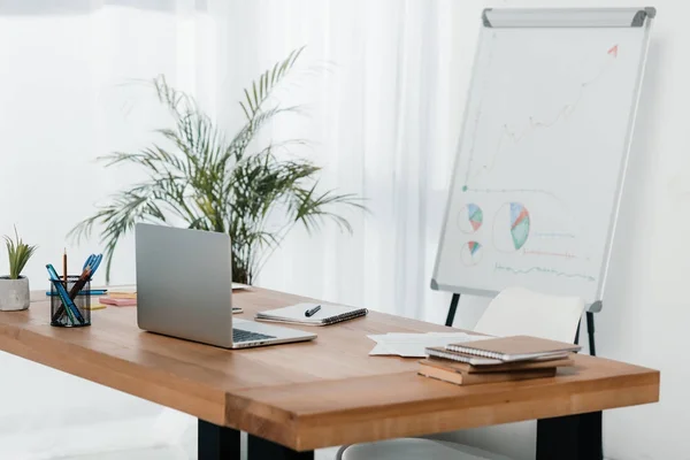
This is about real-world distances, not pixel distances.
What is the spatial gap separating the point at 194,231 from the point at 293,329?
1.53 ft

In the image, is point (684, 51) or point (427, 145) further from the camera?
point (427, 145)

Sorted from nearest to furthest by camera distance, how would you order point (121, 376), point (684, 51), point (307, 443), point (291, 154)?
point (307, 443), point (121, 376), point (684, 51), point (291, 154)

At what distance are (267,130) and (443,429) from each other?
4.35m

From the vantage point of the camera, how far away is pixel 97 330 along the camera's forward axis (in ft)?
12.2

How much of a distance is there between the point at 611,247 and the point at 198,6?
2.18 meters

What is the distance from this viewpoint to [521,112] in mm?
6025

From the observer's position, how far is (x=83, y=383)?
6524mm

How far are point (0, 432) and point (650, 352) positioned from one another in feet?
8.36

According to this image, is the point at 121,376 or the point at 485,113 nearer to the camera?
the point at 121,376

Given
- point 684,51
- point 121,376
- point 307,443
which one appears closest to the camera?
point 307,443

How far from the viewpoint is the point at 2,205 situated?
20.6 ft

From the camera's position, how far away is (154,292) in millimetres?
3629

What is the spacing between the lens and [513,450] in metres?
6.60

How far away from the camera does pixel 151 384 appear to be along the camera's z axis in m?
3.04

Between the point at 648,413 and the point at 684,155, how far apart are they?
0.98m

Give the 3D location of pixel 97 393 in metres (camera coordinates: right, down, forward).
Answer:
(-1.02, 0.67, 6.56)

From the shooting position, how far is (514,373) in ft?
9.82

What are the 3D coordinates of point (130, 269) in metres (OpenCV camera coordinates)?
(-0.90, 0.17, 6.68)

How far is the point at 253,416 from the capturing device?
263 centimetres

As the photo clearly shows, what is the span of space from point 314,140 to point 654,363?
204 cm

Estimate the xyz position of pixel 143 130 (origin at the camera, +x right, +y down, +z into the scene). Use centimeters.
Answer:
(-84, -41, 662)

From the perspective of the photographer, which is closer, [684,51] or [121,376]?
[121,376]
